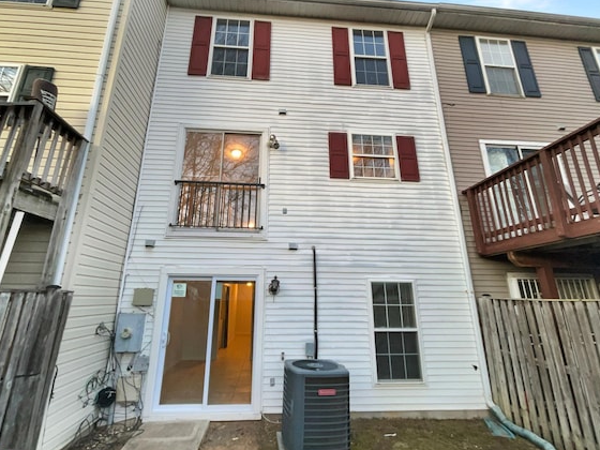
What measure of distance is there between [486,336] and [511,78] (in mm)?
6307

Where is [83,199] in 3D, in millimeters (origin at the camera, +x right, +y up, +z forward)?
(-3006, 348, 3595)

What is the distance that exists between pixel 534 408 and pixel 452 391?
3.54 ft

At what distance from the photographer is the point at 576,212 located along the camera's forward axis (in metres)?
3.84

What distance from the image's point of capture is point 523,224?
15.0 ft

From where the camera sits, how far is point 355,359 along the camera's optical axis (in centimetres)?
479

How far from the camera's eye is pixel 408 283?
531 centimetres

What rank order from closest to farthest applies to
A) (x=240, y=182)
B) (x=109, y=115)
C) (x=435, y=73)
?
1. (x=109, y=115)
2. (x=240, y=182)
3. (x=435, y=73)

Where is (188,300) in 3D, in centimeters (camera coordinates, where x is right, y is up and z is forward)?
(-198, -132, 470)

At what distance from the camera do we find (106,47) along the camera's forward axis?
421 centimetres

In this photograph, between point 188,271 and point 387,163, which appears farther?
point 387,163

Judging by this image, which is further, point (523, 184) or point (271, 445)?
point (523, 184)

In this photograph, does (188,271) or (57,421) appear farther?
(188,271)

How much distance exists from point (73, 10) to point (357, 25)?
601 centimetres

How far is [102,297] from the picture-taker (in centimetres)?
403

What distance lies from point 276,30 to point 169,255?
586cm

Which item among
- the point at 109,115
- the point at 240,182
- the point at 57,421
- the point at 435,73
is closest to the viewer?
the point at 57,421

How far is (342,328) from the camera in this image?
4898mm

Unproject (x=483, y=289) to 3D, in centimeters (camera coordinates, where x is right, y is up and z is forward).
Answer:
(347, -123, 538)

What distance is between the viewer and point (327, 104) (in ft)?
20.2

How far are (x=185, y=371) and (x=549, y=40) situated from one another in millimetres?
11568

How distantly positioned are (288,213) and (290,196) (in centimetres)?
36

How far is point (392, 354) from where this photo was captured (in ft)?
16.3
